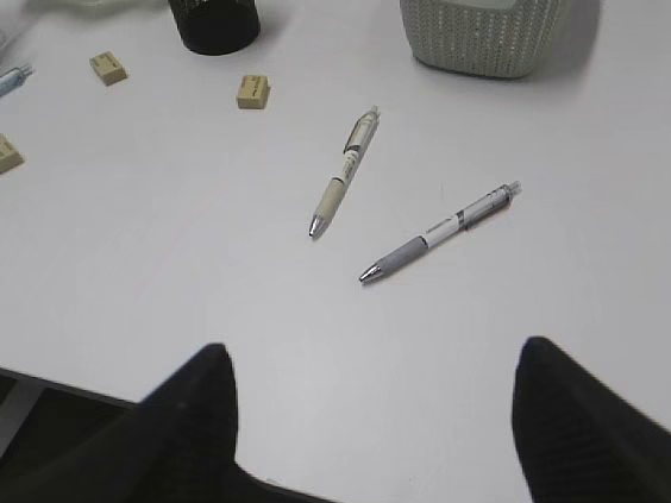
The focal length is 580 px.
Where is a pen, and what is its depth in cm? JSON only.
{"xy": [497, 199], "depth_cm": 42.3}
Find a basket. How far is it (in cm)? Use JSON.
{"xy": [495, 38], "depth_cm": 47.4}
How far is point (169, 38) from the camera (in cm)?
56.9
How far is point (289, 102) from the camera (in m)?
0.51
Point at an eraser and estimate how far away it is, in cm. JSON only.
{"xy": [107, 65], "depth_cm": 53.2}
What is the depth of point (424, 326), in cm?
37.3
